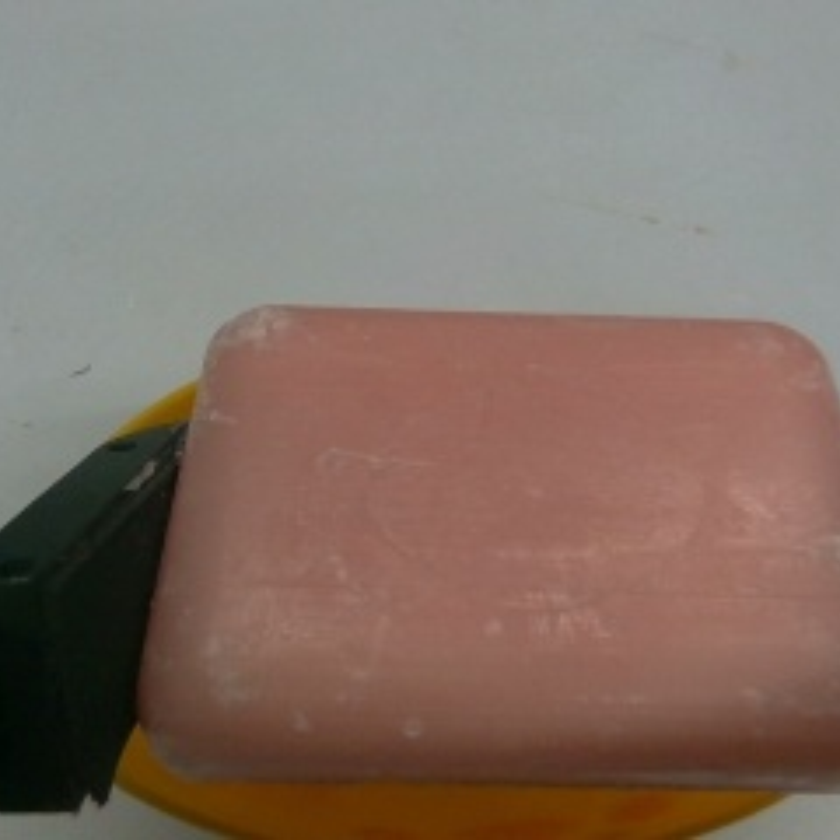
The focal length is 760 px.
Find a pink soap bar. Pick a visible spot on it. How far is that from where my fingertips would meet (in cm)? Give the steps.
Where the fingertips would meet: at (499, 470), depth ≈ 11.4 cm
Pink soap bar: at (530, 565), depth ≈ 7.3 cm
Forward = object depth - fingertip depth = 7.3 - 11.4 = -4.1 cm
Right of the fingertips ≈ 0.0 cm
Down from the fingertips ≈ 0.6 cm
Distance = √(forward² + right² + down²) = √((-4.1)² + 0.0² + 0.6²) = 4.1 cm
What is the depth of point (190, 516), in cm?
7.7
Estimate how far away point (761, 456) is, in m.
0.079
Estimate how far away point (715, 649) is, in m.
0.070
